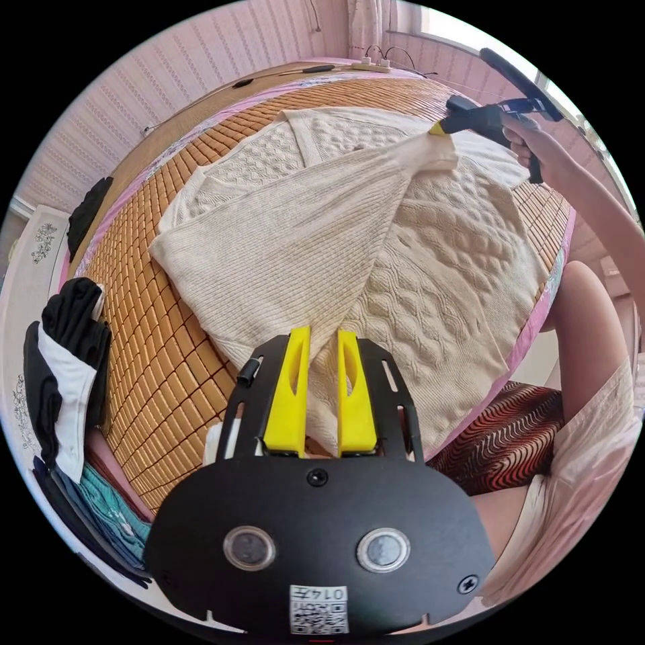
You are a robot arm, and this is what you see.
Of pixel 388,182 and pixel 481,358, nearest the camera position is pixel 481,358.
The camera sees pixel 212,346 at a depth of 197 mm.
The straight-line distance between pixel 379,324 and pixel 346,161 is 248 mm.
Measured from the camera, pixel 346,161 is 213 mm away.
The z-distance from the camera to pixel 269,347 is 102 mm.
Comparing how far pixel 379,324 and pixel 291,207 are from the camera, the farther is pixel 291,207.
